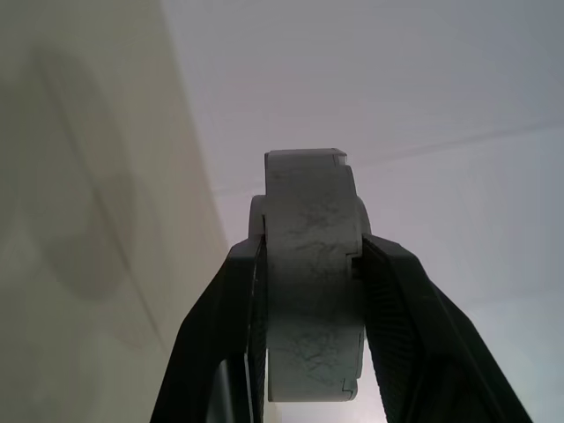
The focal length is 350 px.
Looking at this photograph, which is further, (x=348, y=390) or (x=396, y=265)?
(x=348, y=390)

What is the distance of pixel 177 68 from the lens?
48.8 cm

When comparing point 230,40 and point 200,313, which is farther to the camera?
point 230,40

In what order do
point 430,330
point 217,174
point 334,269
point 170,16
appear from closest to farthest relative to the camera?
1. point 430,330
2. point 334,269
3. point 170,16
4. point 217,174

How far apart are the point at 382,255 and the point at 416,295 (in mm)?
13

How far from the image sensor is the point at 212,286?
2.81 inches

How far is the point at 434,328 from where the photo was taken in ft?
0.202

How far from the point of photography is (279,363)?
94mm

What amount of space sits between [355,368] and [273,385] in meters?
0.023

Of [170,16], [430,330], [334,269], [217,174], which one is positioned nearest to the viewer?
[430,330]

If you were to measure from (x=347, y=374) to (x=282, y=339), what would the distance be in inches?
0.82

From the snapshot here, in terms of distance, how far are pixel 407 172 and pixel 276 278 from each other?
551 mm

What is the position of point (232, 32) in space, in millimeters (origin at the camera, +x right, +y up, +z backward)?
(-69, 258, -479)

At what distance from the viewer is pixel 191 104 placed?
51.2 cm

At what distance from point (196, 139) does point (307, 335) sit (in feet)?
1.569

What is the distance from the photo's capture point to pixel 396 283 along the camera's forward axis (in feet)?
0.227

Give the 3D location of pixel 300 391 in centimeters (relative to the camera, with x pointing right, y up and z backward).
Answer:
(0.5, -4.9, -9.6)

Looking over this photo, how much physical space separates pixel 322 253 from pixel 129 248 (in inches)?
5.68

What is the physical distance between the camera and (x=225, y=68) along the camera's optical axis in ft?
1.631

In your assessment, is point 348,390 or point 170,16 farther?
point 170,16

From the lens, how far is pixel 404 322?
0.065 meters

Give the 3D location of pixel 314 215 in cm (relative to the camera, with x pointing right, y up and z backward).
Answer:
(0.8, 0.0, -9.0)

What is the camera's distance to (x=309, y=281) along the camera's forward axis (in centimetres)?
8.7
